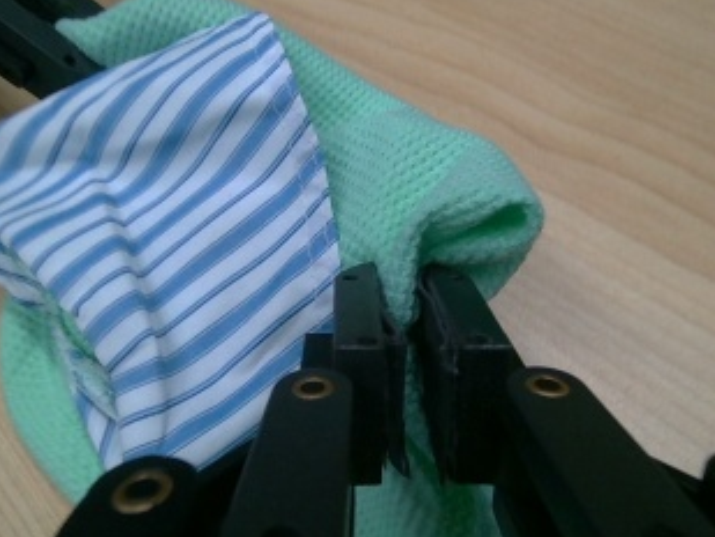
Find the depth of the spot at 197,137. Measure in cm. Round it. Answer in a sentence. The spot at 197,137 is at a depth of 11 centimeters.
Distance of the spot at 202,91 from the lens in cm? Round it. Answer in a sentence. The spot at 202,91 has a depth from the camera of 11 centimeters.
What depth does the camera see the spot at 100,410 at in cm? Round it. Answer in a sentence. The range from the camera to the spot at 100,410 is 11 centimeters.
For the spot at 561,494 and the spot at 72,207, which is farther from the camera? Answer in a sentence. Of the spot at 561,494 and the spot at 72,207, the more distant from the viewpoint is the spot at 72,207.
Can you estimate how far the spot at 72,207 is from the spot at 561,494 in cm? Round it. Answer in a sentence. As the crow flies, the spot at 561,494 to the spot at 72,207 is 11 centimeters.
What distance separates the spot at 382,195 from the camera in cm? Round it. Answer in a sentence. In camera coordinates, the spot at 382,195 has a depth of 10 centimeters.
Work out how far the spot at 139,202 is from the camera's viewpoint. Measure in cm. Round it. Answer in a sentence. From the lens, the spot at 139,202 is about 12 centimeters away.
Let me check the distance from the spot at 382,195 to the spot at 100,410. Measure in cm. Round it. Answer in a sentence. The distance from the spot at 382,195 to the spot at 100,410 is 7 centimeters.
